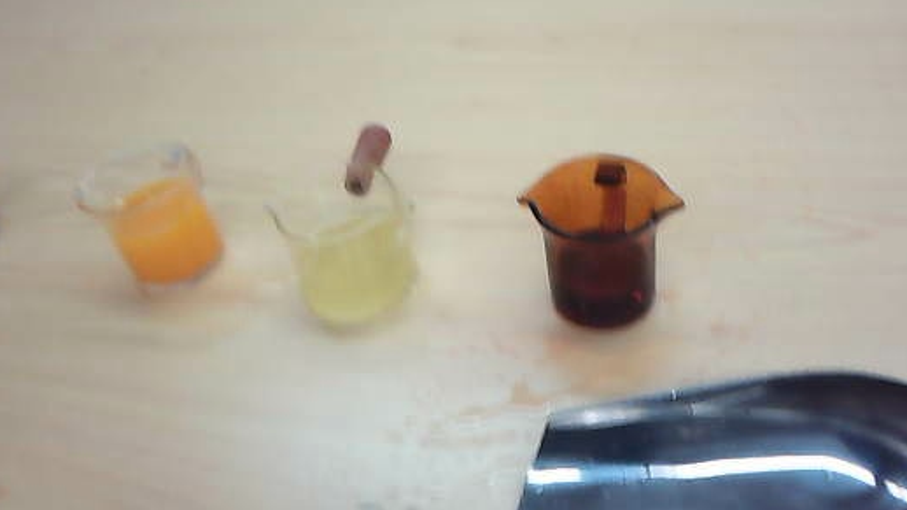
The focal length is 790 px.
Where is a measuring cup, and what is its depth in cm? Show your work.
Location: (601, 205)
Edges: (585, 156), (640, 315)
Span in pixels = sqrt((640 - 585)^2 + (315 - 156)^2) = 168 px
Actual span: about 7.8 cm
Depth = focal length * actual span / span in pixels = 790 * 7.8 / 168 = 36.7 cm
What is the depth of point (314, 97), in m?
0.561
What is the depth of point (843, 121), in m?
0.452
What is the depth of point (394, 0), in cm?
65.2
